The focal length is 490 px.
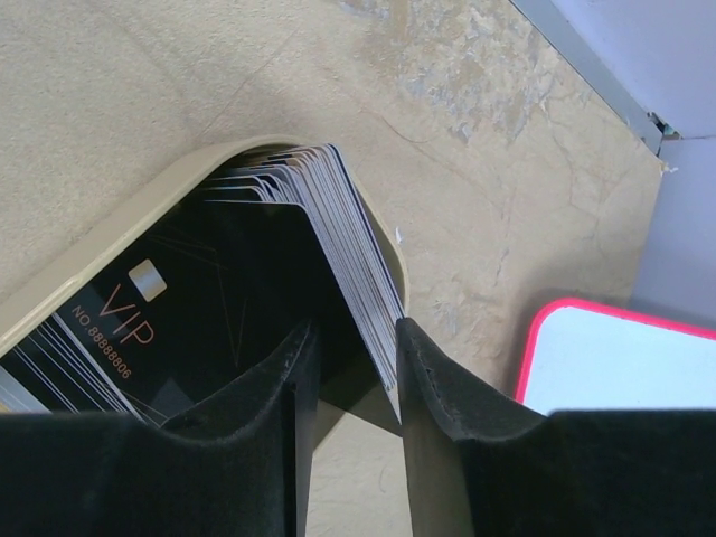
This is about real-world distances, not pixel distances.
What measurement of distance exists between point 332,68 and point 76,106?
9.9 cm

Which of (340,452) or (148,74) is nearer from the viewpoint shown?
(148,74)

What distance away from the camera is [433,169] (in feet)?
0.817

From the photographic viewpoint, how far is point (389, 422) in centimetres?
16.0

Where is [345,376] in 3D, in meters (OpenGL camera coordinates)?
(-0.004, -0.036, -0.162)

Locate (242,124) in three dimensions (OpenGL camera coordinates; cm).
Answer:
(-4.3, 5.4, -18.3)

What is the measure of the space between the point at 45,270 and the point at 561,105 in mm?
299

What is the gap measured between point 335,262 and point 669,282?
0.421 m

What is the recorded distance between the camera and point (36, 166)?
145 millimetres

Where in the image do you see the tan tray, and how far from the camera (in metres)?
(103, 252), 0.137 metres

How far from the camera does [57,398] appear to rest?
0.474 feet

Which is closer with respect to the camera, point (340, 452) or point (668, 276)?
point (340, 452)

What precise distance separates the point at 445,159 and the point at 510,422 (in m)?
0.199

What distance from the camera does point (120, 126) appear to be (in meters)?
0.158

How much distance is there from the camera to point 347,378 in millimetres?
162

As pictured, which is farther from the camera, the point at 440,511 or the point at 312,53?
the point at 312,53

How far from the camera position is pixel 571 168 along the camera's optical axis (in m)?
0.332

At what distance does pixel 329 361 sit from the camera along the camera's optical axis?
163 millimetres
